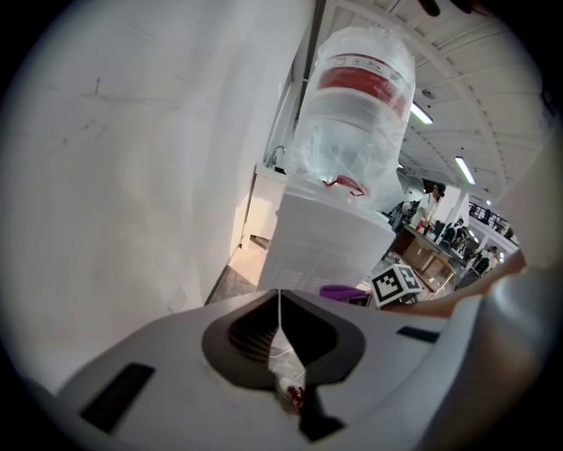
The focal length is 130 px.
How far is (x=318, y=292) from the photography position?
342 mm

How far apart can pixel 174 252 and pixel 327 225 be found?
40.6 cm

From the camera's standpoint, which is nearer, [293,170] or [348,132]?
[348,132]

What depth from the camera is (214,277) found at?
0.74 metres

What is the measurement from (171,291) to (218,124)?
1.768ft

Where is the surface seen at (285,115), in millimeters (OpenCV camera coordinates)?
(88, -2081, 2096)

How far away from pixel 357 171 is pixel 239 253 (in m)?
1.19

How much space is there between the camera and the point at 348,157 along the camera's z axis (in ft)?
0.74

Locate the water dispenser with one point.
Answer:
(322, 247)

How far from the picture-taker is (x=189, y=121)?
0.22 m

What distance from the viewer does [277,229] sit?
0.856ft

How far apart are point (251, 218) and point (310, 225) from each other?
38.32 inches

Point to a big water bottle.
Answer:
(356,114)

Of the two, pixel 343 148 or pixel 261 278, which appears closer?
pixel 343 148

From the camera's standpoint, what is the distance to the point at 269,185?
1007 millimetres

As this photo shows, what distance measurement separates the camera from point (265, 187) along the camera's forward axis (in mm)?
1016

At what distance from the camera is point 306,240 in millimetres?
267

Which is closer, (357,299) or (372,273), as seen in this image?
(357,299)

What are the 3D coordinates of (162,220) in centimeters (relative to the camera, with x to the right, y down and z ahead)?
(-27.2, -1.1, 24.5)
